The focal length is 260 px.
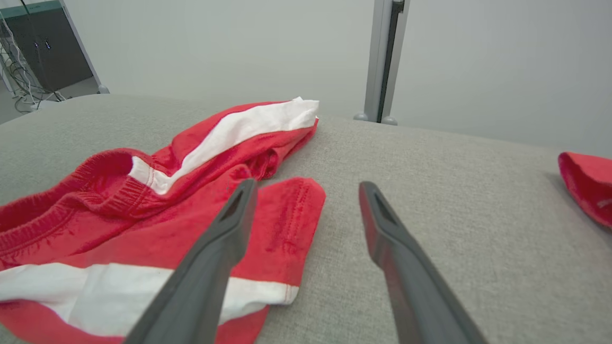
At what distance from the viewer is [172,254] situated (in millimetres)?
159

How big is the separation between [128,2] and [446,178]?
928 mm

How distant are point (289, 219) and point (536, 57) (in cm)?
58.3

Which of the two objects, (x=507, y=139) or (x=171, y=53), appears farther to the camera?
(x=171, y=53)

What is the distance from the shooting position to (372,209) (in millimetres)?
89

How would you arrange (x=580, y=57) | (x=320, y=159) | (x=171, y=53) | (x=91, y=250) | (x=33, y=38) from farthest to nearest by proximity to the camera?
1. (x=33, y=38)
2. (x=171, y=53)
3. (x=580, y=57)
4. (x=320, y=159)
5. (x=91, y=250)

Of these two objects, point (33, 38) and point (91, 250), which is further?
point (33, 38)

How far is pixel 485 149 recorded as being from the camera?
301 millimetres

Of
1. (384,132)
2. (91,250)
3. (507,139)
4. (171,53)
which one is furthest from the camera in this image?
(171,53)

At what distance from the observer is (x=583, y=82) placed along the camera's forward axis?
17.64 inches

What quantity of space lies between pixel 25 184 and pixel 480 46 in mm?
715

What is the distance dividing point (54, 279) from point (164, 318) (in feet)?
0.55

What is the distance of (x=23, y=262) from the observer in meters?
0.17

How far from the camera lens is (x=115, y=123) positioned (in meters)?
0.38

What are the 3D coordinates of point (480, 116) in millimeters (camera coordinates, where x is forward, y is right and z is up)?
(552, 383, 122)

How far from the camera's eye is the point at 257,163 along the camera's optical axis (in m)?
0.23

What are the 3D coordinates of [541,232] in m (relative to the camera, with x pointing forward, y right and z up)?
(0.190, 0.182, -0.047)

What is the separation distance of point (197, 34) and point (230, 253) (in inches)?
30.74

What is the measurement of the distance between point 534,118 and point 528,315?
0.54 m

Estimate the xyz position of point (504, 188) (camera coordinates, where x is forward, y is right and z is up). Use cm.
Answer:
(23.4, 18.6, -1.5)

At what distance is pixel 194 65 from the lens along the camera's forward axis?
0.76 metres

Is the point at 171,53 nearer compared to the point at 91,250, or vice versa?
the point at 91,250

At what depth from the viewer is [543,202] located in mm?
218
